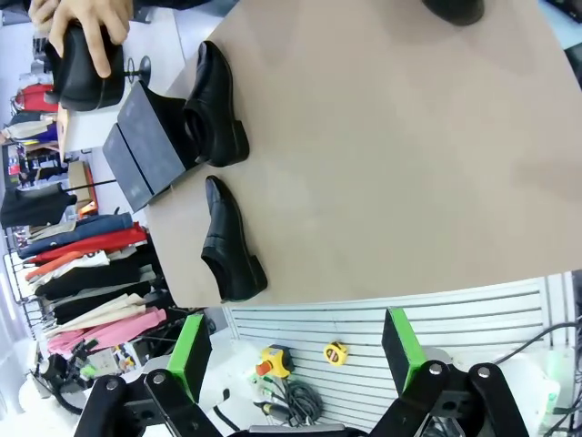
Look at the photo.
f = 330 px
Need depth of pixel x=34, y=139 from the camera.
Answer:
380.1 cm.
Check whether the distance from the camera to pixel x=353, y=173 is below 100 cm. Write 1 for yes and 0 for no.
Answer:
1
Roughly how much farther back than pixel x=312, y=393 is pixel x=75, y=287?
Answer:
68.8 cm.
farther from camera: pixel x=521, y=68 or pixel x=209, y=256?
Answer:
Pixel x=209, y=256.
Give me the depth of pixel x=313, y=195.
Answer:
53.2 cm.
